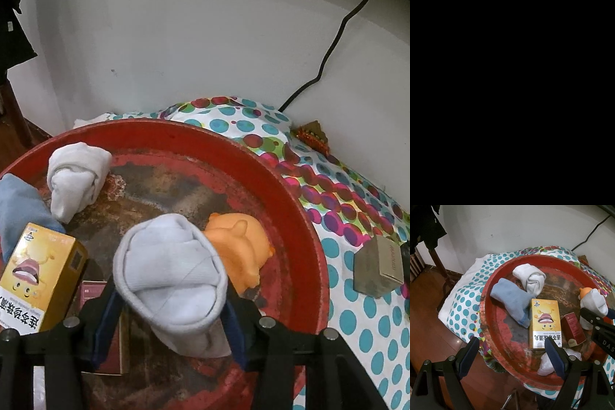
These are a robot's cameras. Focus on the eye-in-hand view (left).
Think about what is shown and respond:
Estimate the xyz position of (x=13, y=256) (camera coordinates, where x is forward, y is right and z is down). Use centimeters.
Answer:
(11.9, -14.2, 3.7)

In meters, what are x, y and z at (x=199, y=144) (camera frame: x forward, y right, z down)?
(0.249, -0.005, -0.068)

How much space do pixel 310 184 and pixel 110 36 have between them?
1.827 feet

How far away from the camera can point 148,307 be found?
8.2 cm

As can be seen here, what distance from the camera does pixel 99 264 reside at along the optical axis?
0.543 feet

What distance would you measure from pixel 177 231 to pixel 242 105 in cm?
28.5

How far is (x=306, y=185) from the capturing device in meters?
0.265

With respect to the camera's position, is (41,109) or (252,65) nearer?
(252,65)

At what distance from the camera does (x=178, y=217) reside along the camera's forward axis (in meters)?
0.103

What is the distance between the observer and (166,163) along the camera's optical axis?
0.253 metres

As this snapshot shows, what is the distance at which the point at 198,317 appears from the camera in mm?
82

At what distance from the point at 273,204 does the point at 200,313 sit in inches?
5.97

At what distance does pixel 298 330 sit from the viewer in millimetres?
138

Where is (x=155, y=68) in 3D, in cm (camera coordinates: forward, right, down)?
(42.7, -9.7, -30.7)

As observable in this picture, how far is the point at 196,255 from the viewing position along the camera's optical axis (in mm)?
93

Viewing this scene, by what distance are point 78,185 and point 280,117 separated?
30.2 centimetres

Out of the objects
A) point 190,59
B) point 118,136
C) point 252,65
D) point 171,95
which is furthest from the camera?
point 171,95

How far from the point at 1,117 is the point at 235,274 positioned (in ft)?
8.965

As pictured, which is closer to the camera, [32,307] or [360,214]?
[32,307]

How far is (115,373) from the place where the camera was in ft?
0.310

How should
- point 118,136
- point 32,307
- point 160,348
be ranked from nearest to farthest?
point 32,307 → point 160,348 → point 118,136

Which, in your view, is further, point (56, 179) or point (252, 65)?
point (252, 65)

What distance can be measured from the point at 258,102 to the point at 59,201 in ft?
1.072
